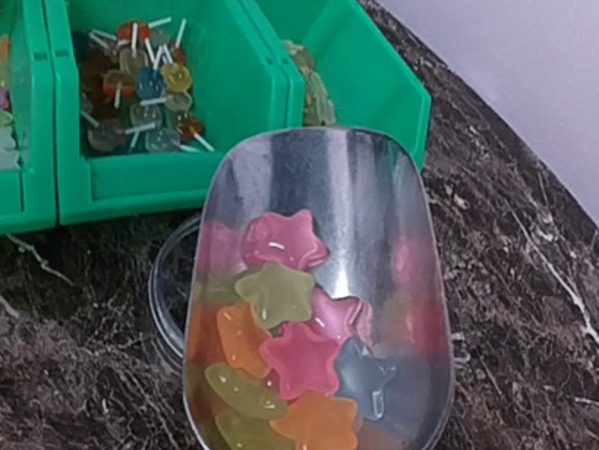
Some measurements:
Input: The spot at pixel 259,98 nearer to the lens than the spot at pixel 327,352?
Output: No.
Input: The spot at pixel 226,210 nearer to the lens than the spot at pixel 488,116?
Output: Yes.
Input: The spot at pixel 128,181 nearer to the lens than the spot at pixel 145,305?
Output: Yes.
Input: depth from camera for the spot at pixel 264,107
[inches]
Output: 10.3
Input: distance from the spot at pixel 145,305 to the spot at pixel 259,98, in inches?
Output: 5.1
